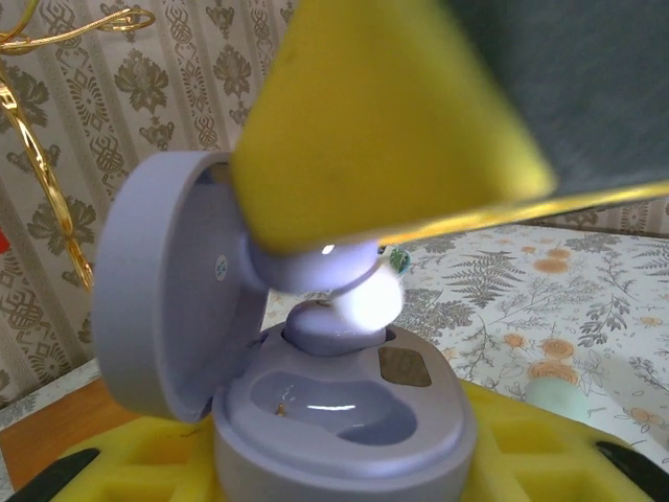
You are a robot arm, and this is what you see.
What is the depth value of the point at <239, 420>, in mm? approx. 52 mm
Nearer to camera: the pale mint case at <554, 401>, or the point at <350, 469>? the point at <350, 469>
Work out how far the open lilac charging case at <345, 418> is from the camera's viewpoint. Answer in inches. approx. 2.3 in
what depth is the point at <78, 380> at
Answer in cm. approx. 44.3 cm
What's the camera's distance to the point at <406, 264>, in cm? approx. 49.2 cm
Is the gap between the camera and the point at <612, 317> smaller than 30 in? yes
